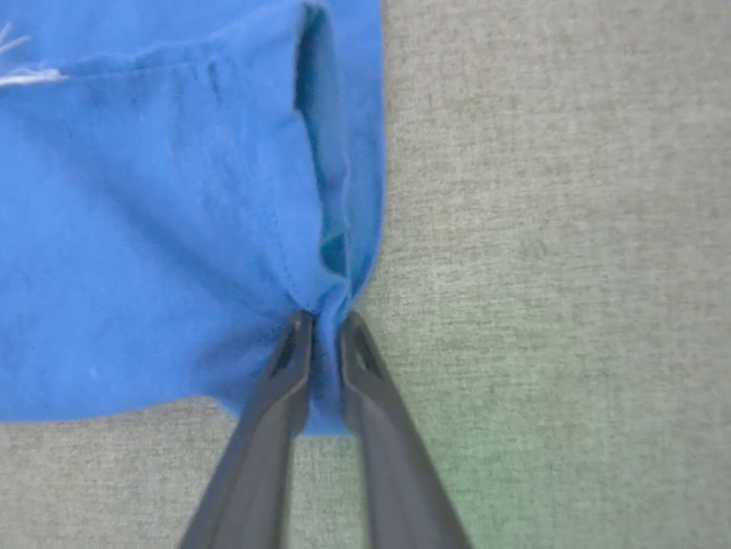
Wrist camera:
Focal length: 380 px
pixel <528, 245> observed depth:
4.0 inches
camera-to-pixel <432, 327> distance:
3.9 inches
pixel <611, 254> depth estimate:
4.0 inches
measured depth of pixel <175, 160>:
3.9 inches
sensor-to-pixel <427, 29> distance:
4.3 inches
